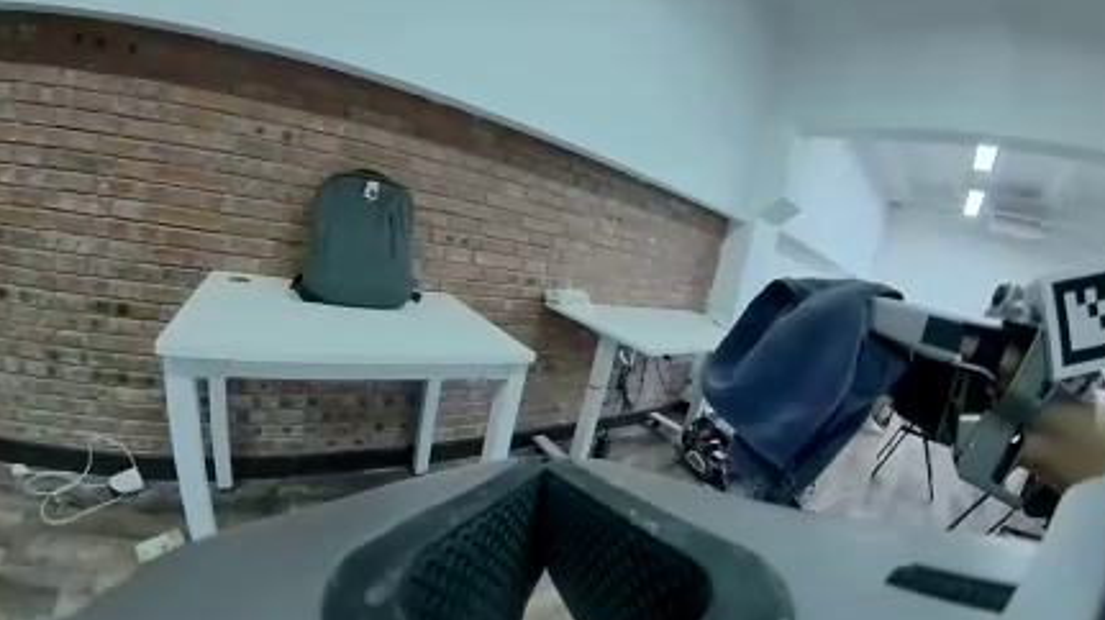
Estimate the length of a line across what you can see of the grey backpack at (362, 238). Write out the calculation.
Real size ≈ 27.6 cm
Opposite edges: (312, 235), (412, 241)
Apparent size = √((412 - 312)² + (241 - 235)²) = 100 px
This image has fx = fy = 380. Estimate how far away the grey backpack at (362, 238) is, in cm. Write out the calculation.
Depth = focal length · real size / apparent size = 380 · 27.6 / 100 = 104.9 cm
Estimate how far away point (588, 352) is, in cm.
192.8
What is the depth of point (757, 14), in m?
2.025
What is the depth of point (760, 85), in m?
2.165
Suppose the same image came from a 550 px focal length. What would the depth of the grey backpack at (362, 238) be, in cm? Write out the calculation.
Depth = focal length · real size / apparent size = 550 · 27.6 / 100 = 151.8 cm
